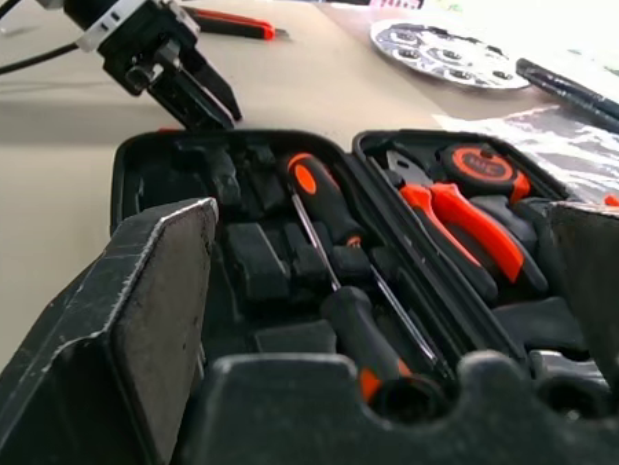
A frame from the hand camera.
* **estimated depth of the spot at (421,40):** 66.7 cm
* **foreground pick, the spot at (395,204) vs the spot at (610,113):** The spot at (395,204)
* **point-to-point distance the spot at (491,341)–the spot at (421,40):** 52.3 cm
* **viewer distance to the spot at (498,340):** 23.7 cm
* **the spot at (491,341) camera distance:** 23.7 cm
